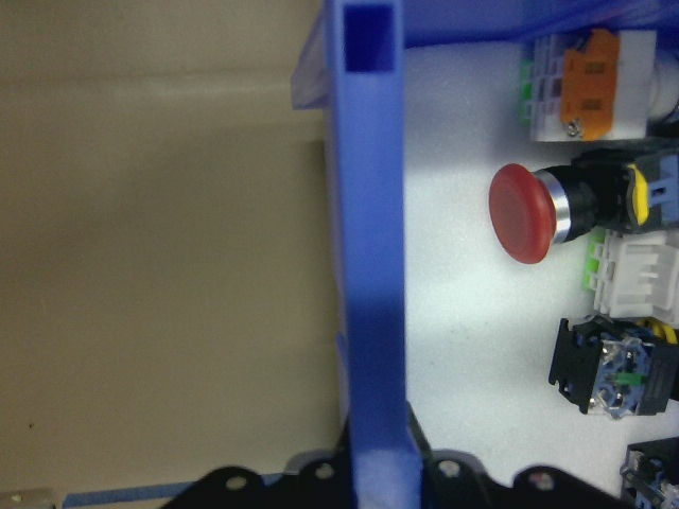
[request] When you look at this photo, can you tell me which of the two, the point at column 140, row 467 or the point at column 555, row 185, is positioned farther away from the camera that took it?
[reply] Of the two, the point at column 140, row 467 and the point at column 555, row 185, the farther is the point at column 140, row 467.
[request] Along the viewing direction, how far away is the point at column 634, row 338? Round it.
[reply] The depth of the point at column 634, row 338 is 25 cm.
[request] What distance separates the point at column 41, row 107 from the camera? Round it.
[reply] The distance from the camera to the point at column 41, row 107 is 25 cm.
